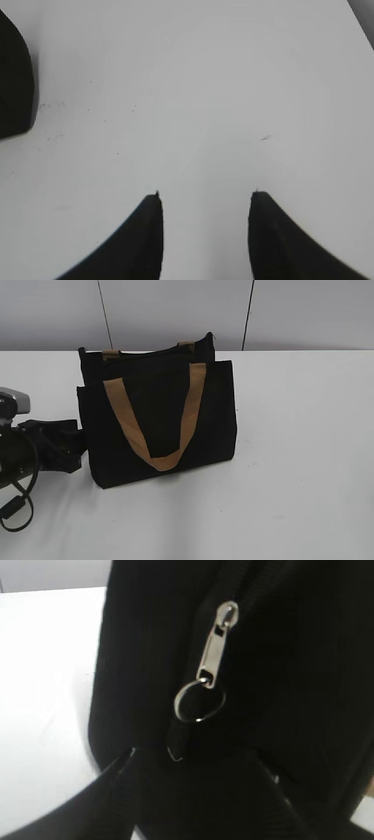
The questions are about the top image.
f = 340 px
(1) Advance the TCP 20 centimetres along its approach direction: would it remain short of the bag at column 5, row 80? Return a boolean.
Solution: True
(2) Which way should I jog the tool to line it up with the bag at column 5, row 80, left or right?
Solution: Left
